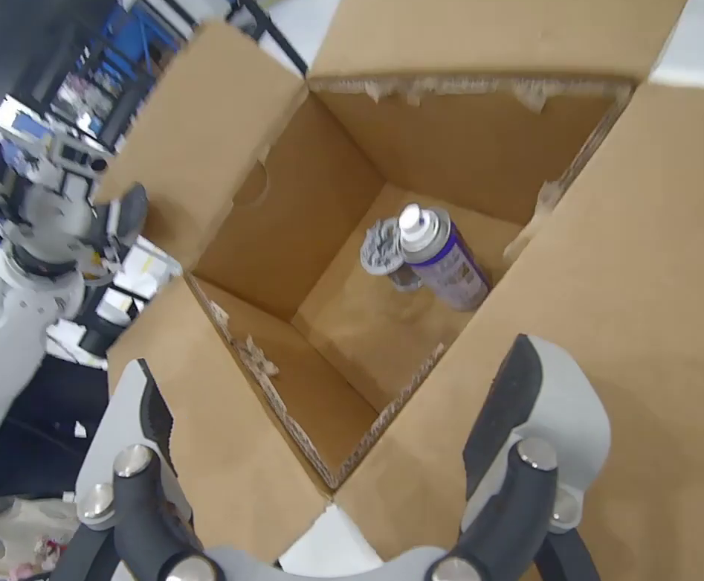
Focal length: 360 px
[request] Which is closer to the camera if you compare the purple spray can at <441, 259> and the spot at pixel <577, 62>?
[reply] spot at pixel <577, 62>
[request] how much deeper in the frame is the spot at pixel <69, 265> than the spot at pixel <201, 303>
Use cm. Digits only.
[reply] 8.2
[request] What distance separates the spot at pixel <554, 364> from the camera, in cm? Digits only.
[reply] 8.6
